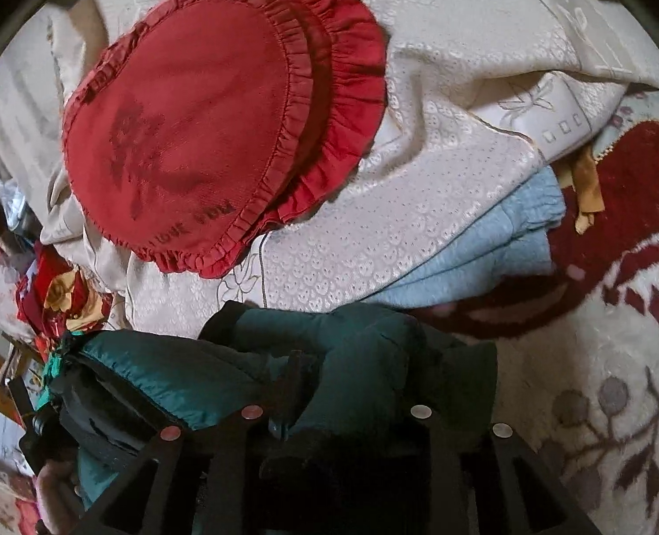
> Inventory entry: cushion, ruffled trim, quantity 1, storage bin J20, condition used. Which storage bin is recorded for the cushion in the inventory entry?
The recorded storage bin is J20.
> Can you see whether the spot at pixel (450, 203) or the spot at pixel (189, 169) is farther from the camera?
the spot at pixel (189, 169)
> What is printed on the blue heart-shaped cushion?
The cushion is red; it reads "I love you".
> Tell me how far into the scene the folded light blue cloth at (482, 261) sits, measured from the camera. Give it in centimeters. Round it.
approximately 17 centimetres
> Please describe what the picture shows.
A red ruffled cushion lies on a patterned cream fabric beside a light blue cloth, with a dark green padded item near the black gripper and a floral carpet on the right.
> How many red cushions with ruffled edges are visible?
One.
